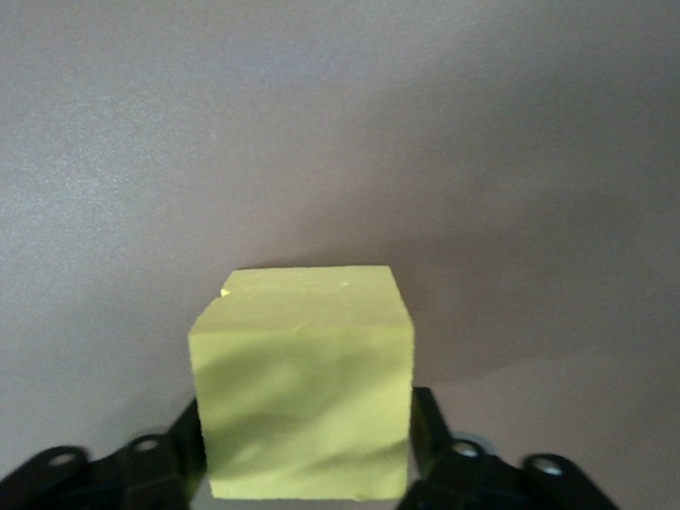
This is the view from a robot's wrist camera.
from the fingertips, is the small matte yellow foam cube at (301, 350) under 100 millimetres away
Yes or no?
yes
